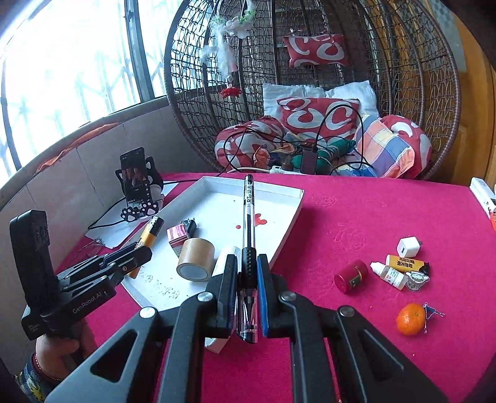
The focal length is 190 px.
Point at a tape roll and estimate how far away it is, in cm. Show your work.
Pixel: (196, 259)
Edge pixels: (179, 254), (215, 265)
Size in pixels = sqrt((215 - 179)^2 + (265 - 254)^2) = 38 px
Real size: about 5.3 cm
Distance = focal length * real size / size in pixels = 190 * 5.3 / 38 = 26.5 cm
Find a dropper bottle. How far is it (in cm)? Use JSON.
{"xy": [389, 274], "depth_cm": 18.9}
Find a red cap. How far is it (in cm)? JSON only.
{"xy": [352, 276], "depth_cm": 19.9}
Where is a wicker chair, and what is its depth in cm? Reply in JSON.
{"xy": [310, 77], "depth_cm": 80.3}
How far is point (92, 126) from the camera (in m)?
0.418
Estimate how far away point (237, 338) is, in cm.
19.2
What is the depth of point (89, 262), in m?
0.174
